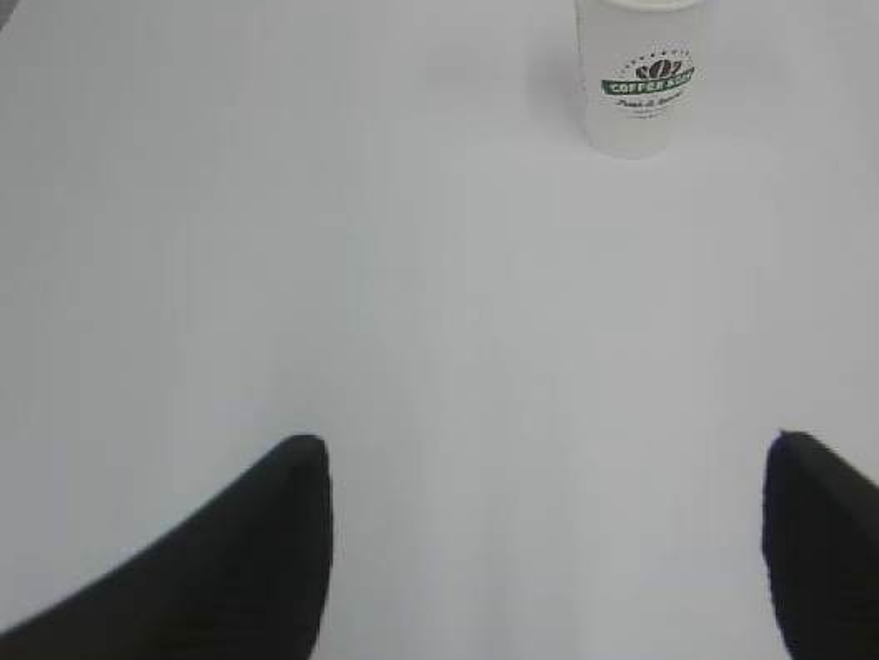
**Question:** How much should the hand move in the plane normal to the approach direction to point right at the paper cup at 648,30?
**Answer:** 2.2 in to the right, 1.6 in up

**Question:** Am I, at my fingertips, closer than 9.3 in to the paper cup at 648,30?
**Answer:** no

